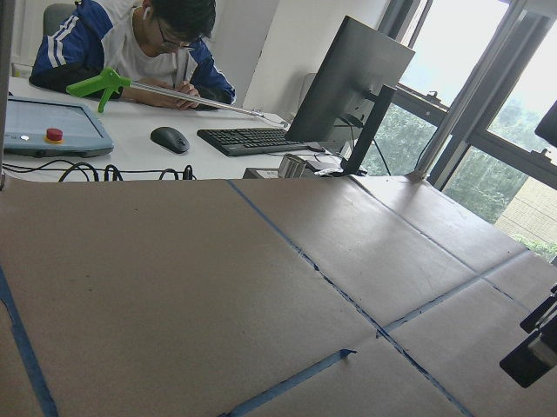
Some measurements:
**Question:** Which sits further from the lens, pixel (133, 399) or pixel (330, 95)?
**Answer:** pixel (330, 95)

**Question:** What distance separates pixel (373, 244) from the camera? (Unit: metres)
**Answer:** 0.782

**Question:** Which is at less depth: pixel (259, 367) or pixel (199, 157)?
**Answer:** pixel (259, 367)

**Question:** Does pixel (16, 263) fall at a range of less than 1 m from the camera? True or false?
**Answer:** True

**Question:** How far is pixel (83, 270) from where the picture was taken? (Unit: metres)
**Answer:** 0.446

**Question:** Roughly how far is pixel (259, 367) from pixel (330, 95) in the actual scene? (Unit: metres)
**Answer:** 0.774

